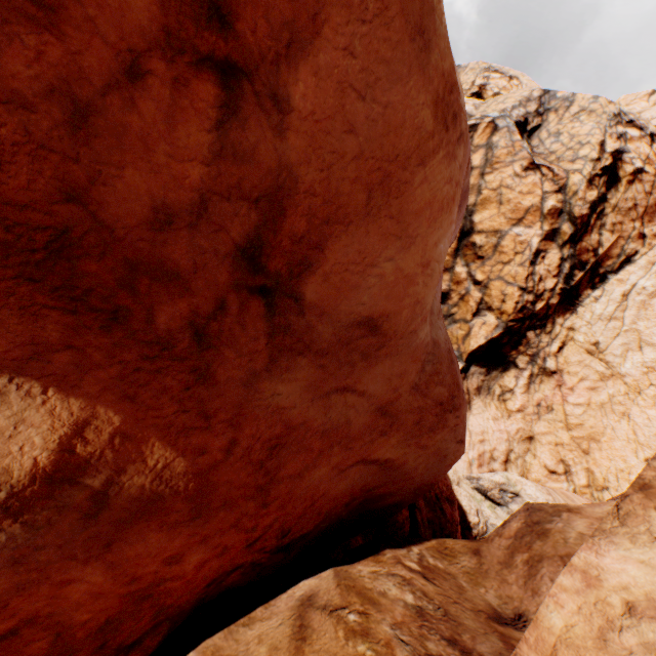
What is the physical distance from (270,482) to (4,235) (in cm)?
292

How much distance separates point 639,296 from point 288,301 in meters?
26.3

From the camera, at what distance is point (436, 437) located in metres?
5.66

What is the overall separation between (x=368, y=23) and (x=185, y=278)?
2116 millimetres

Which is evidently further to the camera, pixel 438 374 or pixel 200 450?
pixel 438 374

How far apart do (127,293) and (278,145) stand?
1.46 m

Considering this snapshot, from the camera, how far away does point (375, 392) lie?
4293mm

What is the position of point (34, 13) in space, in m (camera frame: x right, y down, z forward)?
(-1.35, -1.45, 1.51)

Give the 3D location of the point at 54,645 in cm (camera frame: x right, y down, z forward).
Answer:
(-216, 251, 260)

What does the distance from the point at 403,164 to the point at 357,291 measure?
1.23m

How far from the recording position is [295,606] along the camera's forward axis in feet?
11.8

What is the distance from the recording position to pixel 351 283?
3.29 metres

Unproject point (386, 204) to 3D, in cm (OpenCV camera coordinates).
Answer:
(55, -115, 304)

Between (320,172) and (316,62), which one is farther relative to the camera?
(320,172)

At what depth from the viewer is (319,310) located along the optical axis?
10.8 feet

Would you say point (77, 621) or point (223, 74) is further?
point (77, 621)

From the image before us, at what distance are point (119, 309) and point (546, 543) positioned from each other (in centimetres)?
580

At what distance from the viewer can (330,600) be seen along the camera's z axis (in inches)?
139

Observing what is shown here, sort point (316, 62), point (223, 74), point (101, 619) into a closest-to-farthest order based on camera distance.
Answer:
point (223, 74) → point (316, 62) → point (101, 619)

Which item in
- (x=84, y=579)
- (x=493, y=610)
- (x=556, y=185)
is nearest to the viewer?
(x=84, y=579)

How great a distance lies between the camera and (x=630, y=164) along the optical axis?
19016 mm

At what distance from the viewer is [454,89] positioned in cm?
319

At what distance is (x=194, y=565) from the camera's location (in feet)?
10.6
